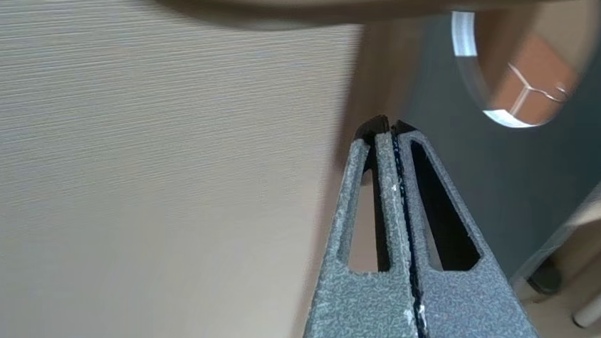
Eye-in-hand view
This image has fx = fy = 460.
Query: Quick one: depth of the point at <161, 196>, in inches? Leave out the unit.
Result: 9.1
Query: How far is the point at <290, 205> from where the picture was taken, in inches? Leave out the unit.
Result: 10.7
Query: Say the depth of the point at <299, 280>. Measure in inches. Leave out the unit.
Result: 13.9
Query: Estimate, in the real 3D scene, the distance from the point at <161, 196> to the point at <315, 144>. Measure in inches. Leave out the unit.
Result: 3.1
Query: Compute the depth of the point at <152, 103> in camera coordinates. Measure in inches. Leave out the unit.
Result: 7.4
